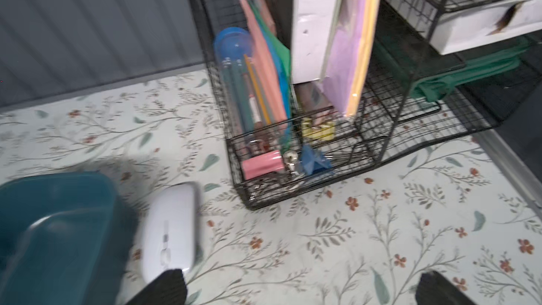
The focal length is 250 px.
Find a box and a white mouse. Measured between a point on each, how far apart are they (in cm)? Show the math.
Box: pixel (35, 251), depth ≈ 30.0 cm
White mouse: pixel (170, 232), depth ≈ 28.9 cm
Offset across the image ≈ 17.1 cm
Depth offset = 30.0 - 28.9 = 1.1 cm
Straight-line distance = √(offset across the image² + depth offset²) = √(17.1² + 1.1²) = 17.1 cm
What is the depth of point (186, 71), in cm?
50.0
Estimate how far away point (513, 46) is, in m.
0.31
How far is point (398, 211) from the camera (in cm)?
31.9
